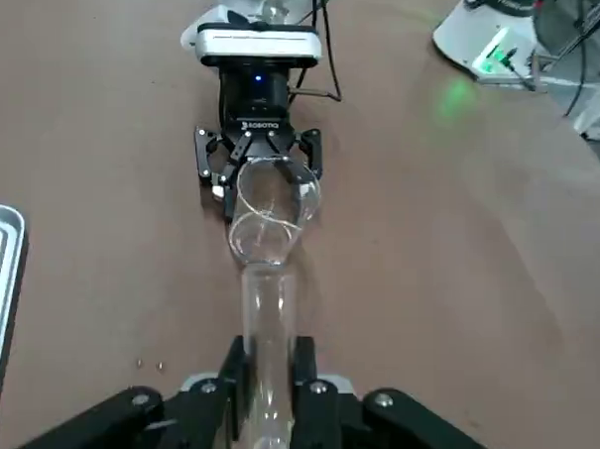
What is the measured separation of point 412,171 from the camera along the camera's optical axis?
22.07 inches

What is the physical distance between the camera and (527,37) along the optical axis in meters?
0.760

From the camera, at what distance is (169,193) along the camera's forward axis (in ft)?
1.390

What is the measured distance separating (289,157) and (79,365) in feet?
0.905

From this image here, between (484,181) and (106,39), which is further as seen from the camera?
(484,181)

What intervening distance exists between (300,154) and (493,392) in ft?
1.130

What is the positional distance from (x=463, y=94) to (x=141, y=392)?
2.533 feet

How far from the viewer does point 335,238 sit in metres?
0.455

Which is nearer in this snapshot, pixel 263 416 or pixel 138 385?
pixel 263 416

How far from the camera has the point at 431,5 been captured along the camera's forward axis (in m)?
0.921

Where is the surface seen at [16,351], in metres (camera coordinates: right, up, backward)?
(-0.228, -0.102, -0.301)

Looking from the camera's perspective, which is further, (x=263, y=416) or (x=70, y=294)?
(x=70, y=294)

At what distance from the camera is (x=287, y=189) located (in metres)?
0.439

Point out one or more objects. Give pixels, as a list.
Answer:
- glass test tube (269,337)

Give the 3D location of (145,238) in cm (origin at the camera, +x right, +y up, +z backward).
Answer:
(-15.7, -1.4, -38.7)

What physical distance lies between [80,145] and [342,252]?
319mm

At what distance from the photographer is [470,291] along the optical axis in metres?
0.467

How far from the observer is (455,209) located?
542 millimetres
